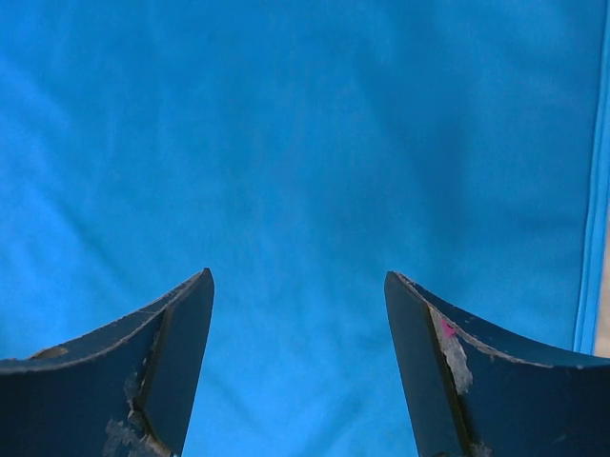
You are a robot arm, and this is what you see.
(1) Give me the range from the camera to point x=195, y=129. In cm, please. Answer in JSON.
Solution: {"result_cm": 22.0}
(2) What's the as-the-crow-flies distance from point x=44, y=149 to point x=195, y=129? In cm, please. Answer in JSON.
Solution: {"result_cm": 11.9}
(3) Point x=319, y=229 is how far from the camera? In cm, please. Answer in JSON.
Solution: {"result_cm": 20.7}
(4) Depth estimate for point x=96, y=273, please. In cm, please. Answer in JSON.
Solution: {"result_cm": 25.6}
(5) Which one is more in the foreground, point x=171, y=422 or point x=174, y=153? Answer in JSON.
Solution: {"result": "point x=171, y=422"}
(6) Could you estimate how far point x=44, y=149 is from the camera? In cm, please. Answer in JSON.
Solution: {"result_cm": 25.4}
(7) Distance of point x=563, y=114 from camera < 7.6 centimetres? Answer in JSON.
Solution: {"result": false}
